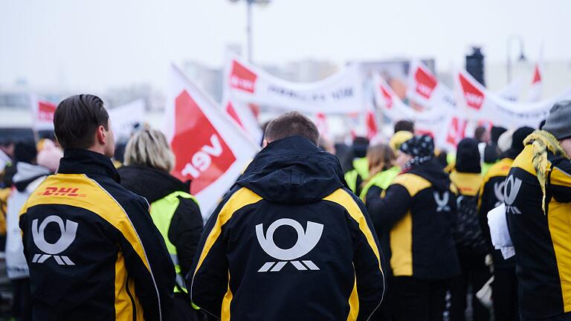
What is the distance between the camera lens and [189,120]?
5.49m

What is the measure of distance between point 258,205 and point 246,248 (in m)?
0.21

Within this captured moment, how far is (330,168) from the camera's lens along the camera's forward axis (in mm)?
2986

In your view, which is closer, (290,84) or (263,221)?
(263,221)

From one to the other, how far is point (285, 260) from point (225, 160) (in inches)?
101

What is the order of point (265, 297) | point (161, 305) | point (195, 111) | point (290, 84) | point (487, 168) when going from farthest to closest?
1. point (290, 84)
2. point (487, 168)
3. point (195, 111)
4. point (161, 305)
5. point (265, 297)

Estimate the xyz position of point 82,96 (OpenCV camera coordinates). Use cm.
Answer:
(-109, -34, 335)

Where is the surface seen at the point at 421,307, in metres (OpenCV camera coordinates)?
(1.15, 1.24, 5.27)

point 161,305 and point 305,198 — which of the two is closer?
point 305,198

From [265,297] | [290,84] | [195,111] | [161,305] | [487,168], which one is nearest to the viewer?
[265,297]

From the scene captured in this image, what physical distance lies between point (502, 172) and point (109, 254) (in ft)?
13.3

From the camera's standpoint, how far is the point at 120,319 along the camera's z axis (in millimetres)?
3193

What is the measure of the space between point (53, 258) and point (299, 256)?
50.2 inches

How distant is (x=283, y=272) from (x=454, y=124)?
34.6 ft

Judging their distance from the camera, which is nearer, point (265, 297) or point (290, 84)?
point (265, 297)

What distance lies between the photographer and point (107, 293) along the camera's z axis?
316 centimetres

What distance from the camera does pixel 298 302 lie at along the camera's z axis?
9.21 feet

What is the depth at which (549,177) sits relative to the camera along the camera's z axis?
3662 millimetres

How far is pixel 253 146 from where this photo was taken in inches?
209

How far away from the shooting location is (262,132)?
321 inches

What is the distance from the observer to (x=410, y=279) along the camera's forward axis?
5.24 metres

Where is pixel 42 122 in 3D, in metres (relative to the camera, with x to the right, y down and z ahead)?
(-4.76, -0.75, 12.22)

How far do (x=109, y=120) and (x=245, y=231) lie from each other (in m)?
1.13
